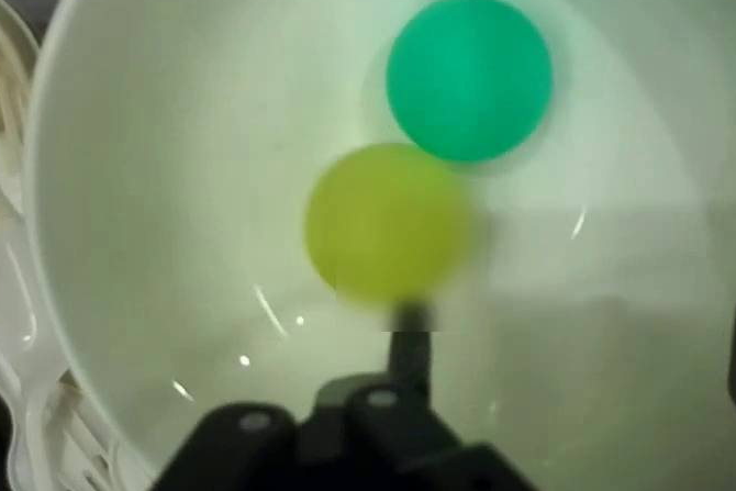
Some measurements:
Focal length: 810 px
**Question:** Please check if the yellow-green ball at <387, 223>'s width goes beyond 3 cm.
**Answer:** Yep.

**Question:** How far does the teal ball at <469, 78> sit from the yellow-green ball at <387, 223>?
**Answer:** 4.6 cm.

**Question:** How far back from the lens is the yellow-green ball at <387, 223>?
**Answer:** 22.4 cm.

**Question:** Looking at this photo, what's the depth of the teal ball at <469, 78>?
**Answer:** 20.8 cm.

